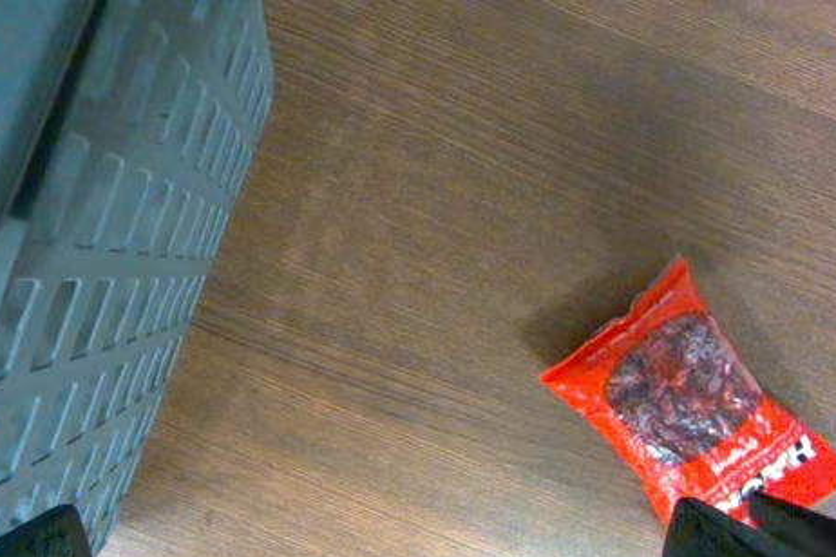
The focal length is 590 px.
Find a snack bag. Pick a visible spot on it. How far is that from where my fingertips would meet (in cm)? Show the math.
Where the fingertips would meet: at (375, 534), depth ≈ 9.5 cm
Snack bag: at (659, 382), depth ≈ 34.0 cm
Ahead = object depth − fingertip depth = 34.0 − 9.5 = 24.5 cm
Right of the fingertips ≈ 16.3 cm
Down from the fingertips ≈ -0.1 cm
Total distance = √(ahead² + right² + down²) = √(24.5² + 16.3² + (-0.1)²) = 29.4 cm
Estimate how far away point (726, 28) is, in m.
0.361
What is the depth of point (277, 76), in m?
0.366
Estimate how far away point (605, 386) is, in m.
0.342
